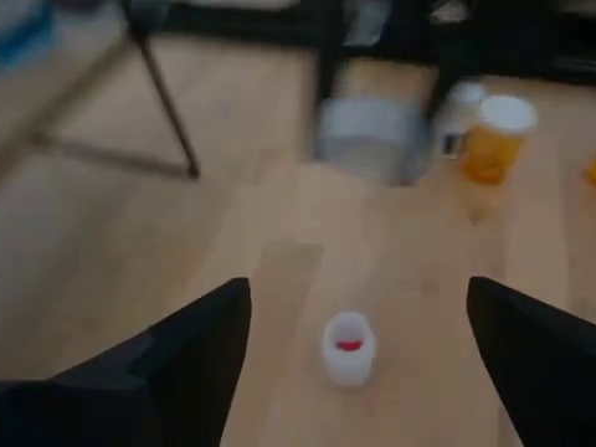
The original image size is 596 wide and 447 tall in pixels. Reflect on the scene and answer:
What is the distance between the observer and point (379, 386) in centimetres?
26.0

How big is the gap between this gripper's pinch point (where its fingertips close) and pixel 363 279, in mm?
205

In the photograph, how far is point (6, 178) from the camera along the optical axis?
0.415 metres

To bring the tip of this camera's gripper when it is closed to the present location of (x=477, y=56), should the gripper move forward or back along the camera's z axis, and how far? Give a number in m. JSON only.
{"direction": "forward", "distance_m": 0.024}

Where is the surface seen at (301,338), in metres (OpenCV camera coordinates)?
(0.003, 0.081, 0.285)

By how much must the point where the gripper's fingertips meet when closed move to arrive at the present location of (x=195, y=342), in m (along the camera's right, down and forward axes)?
(-0.036, 0.001, -0.035)

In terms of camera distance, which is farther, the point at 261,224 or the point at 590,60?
the point at 590,60

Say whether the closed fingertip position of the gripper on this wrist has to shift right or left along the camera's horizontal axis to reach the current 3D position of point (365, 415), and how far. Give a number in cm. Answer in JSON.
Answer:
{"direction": "right", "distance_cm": 2.6}

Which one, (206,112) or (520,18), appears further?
(206,112)

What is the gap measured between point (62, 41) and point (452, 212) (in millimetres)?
313

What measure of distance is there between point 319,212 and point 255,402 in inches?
6.41

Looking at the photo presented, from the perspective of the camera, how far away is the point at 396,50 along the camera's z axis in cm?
48.2

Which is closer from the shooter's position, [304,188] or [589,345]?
[589,345]

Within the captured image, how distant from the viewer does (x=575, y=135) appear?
38.7 centimetres

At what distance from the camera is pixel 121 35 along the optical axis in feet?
0.888

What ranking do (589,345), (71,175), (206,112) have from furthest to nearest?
1. (206,112)
2. (71,175)
3. (589,345)

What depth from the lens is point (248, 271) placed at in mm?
323

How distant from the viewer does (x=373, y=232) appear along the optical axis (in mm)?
336

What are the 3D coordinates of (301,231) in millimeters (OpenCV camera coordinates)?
(3, 7, 343)

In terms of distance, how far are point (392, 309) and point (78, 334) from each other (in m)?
0.231

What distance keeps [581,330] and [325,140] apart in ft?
0.280

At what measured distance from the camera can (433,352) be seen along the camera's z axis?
27.0 centimetres

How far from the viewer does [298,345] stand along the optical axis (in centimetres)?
28.2

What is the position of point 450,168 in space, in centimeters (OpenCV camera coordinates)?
(14.5, -5.2, 37.3)

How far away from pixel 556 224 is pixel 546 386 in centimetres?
30.8

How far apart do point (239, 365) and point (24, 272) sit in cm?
32.2

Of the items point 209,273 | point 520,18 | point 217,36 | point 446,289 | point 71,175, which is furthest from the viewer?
point 217,36
